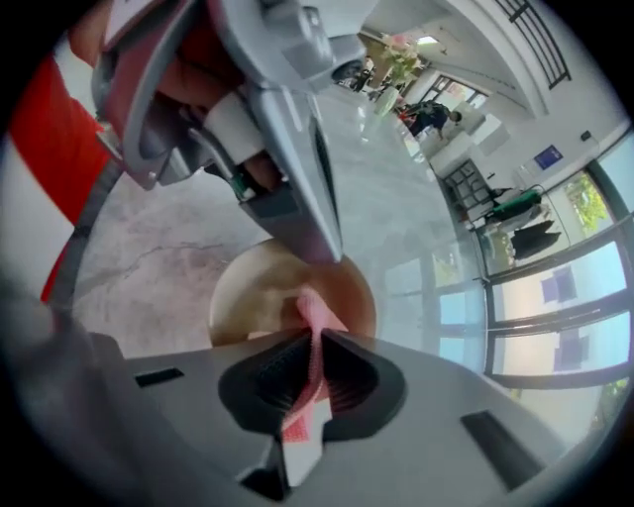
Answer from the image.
Depth-wise, the spot at pixel (386, 234) or the spot at pixel (370, 130): which comes first?
[A] the spot at pixel (386, 234)
[B] the spot at pixel (370, 130)
=> [A]
camera distance: the spot at pixel (454, 277) less than the spot at pixel (415, 295)?
[A] Yes
[B] No
=> [B]
How far away from the viewer does the spot at pixel (348, 141) sit?
[A] 0.079 m
[B] 0.283 m
[C] 0.150 m
[D] 0.536 m
=> [B]
i need the depth for the spot at pixel (421, 296)
[A] 0.296 m
[B] 0.206 m
[C] 0.143 m
[D] 0.425 m
=> [B]
Work out how far the spot at pixel (404, 205) is from the camera's viewpoint.
[A] 0.259 m
[B] 0.546 m
=> [A]
